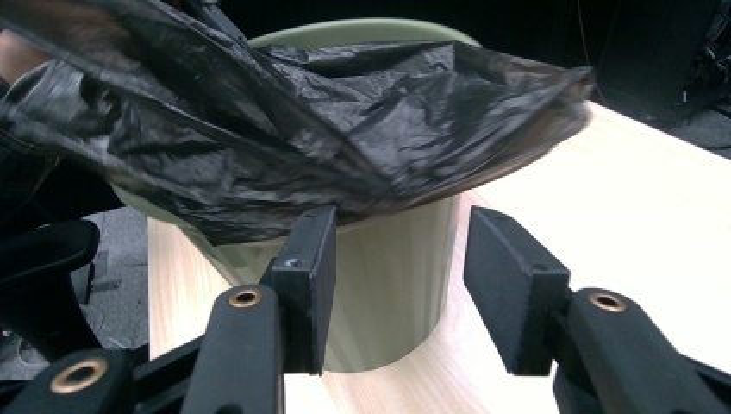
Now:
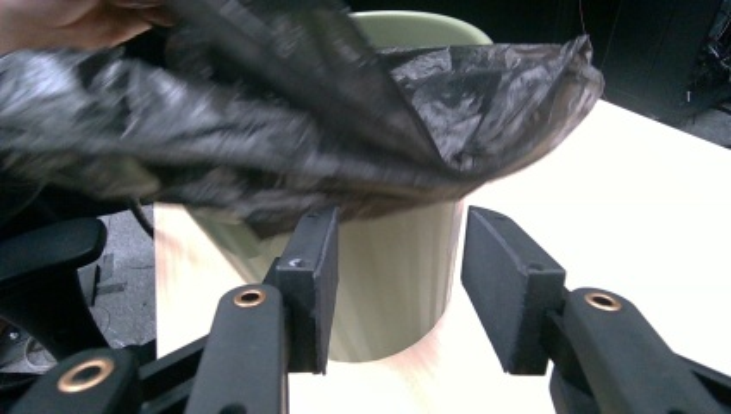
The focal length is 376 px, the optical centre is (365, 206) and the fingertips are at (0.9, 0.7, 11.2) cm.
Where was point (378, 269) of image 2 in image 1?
[373, 271]
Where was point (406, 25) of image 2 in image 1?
[395, 31]
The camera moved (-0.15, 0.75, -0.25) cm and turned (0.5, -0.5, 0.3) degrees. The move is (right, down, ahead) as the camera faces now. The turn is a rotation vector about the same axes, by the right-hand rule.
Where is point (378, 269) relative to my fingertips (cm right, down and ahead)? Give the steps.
Same point in image 1: (373, 271)
Lens distortion: small
Without the rotation = (373, 271) rotated by (-0.5, 0.5, -0.3) degrees = (377, 274)
Parallax in y = 274 - 269 = 5 px, too small to triangulate
Depth by eye ≈ 21.5 cm
Right of the camera = (x - centre x) * depth / focal length = (378 - 365) * 21.5 / 376 = 0.7 cm
Down from the camera = (y - centre y) * depth / focal length = (269 - 206) * 21.5 / 376 = 3.6 cm
Offset = (right, down, depth) - fingertips = (0.7, 3.6, 21.5) - (0.9, 0.7, 11.2) = (-0.2, 2.9, 10.3) cm
Would closing now pinch that exact spot? no
